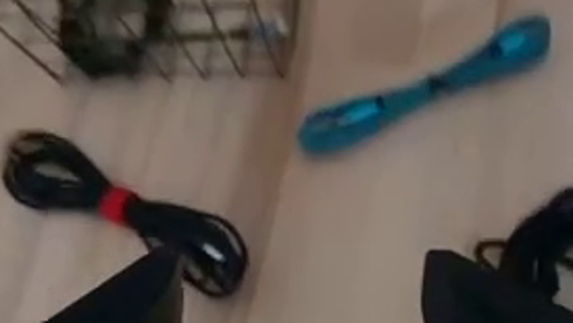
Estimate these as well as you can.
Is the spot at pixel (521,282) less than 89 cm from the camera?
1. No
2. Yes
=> 2
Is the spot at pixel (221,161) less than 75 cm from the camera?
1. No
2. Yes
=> 2
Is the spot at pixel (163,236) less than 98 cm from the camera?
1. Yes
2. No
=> 1
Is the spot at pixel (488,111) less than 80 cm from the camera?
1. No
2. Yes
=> 2
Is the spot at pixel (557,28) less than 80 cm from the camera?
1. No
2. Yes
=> 2
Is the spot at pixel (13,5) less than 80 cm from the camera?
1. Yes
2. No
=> 1
